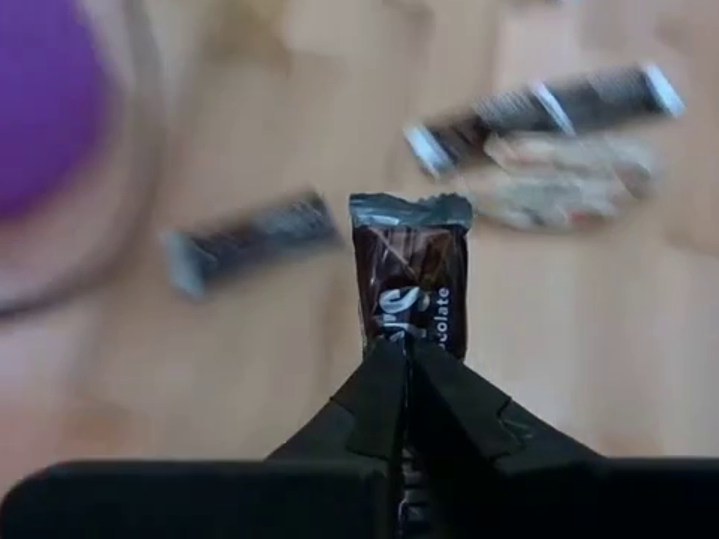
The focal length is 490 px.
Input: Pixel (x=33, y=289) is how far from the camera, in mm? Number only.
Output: 241
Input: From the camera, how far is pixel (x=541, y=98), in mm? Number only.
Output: 259
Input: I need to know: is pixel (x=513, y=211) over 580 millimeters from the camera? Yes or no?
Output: No
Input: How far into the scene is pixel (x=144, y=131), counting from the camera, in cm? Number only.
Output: 27.6
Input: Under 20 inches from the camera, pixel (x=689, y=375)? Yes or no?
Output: Yes
